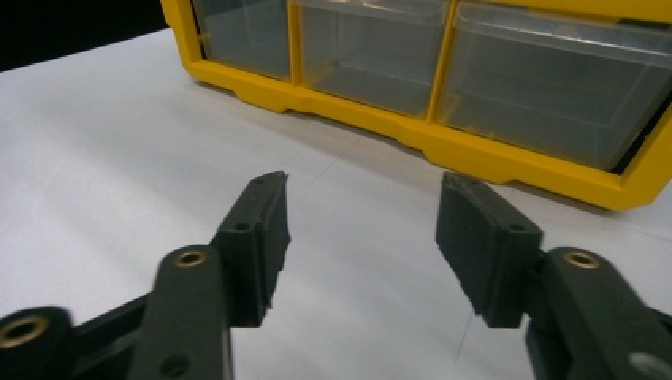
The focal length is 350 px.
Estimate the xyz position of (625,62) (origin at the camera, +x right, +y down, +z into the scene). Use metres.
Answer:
(0.147, -0.065, 0.174)

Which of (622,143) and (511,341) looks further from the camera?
(622,143)

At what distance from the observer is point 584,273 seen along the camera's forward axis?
0.07 meters

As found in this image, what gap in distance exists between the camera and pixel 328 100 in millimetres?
280

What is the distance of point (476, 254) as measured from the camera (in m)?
0.08

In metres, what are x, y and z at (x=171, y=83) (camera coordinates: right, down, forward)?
(-0.172, -0.112, 0.361)

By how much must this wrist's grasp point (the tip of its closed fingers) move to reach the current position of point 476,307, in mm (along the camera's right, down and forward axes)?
(26, 22, -29)

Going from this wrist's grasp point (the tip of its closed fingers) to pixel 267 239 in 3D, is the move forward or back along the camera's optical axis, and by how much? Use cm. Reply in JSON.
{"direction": "back", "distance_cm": 3.3}

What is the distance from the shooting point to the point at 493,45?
0.20m

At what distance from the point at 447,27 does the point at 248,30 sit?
0.17m

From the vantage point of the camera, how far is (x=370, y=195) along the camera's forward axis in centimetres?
22.8

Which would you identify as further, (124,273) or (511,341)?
(124,273)

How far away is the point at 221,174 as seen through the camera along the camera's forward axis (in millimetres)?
242

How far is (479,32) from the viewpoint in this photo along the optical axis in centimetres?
19.4

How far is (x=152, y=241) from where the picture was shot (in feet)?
0.63

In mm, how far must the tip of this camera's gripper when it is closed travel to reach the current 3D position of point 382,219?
101

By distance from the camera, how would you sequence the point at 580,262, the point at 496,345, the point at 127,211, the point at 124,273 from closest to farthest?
the point at 580,262 → the point at 496,345 → the point at 124,273 → the point at 127,211

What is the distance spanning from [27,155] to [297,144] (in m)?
0.20

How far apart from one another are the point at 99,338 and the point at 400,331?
0.12 m

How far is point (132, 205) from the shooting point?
216mm

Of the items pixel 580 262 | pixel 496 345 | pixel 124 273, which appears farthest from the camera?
pixel 124 273

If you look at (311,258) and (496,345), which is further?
(311,258)

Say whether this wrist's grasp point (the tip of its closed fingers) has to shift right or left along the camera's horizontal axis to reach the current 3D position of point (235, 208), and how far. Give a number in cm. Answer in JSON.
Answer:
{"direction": "left", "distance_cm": 3.3}

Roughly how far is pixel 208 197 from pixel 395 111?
5.82 inches

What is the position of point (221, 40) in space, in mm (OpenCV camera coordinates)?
(-107, -140, 321)

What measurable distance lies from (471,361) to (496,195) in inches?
3.63

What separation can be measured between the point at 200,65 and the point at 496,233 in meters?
0.34
